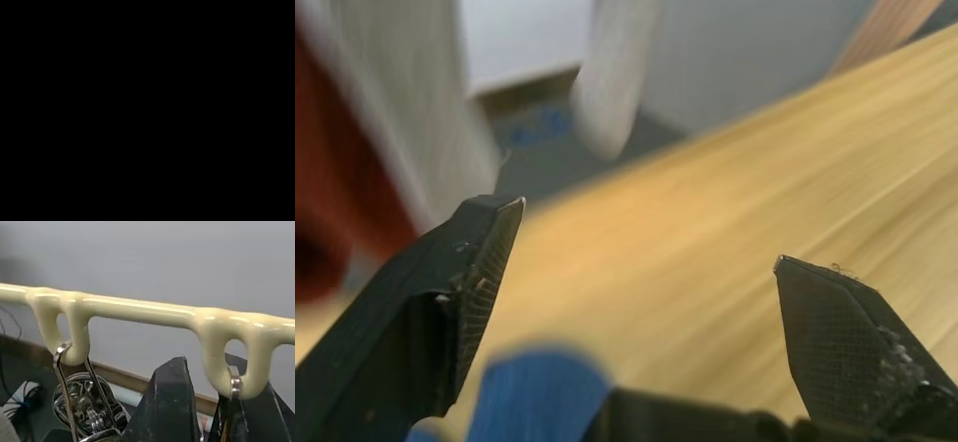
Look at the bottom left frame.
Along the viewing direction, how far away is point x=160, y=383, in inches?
About 3.2 in from the camera.
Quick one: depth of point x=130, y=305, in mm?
Looks like 83 mm.
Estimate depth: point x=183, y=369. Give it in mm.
85 mm.
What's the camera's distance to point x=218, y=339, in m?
Estimated at 0.074 m.
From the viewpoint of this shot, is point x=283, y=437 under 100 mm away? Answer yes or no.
yes
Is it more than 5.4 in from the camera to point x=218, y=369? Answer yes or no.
no
